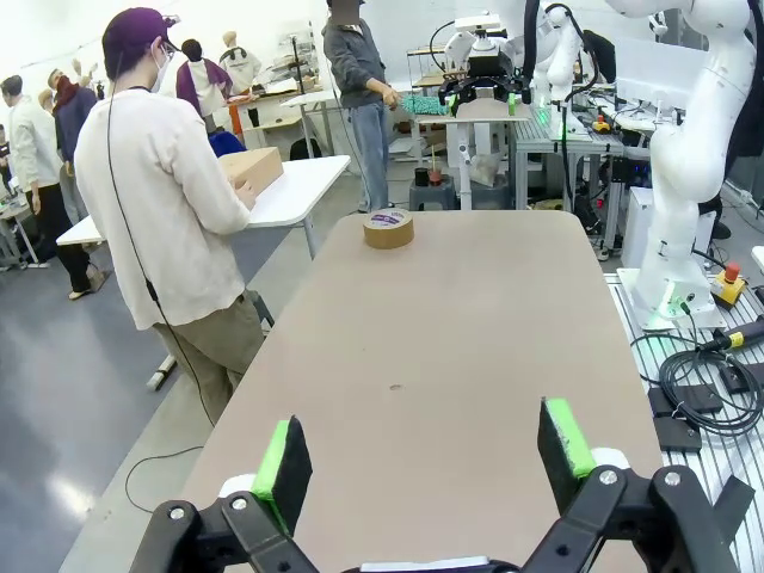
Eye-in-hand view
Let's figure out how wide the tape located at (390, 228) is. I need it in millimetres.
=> 110 millimetres
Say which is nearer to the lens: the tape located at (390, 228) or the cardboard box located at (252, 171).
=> the tape
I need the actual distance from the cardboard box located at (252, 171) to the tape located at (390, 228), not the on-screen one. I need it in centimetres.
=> 68.3 centimetres
